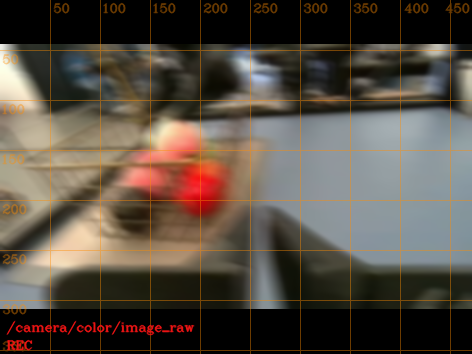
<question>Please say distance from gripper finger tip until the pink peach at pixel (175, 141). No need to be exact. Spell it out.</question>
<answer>Twenty-seven centimetres.</answer>
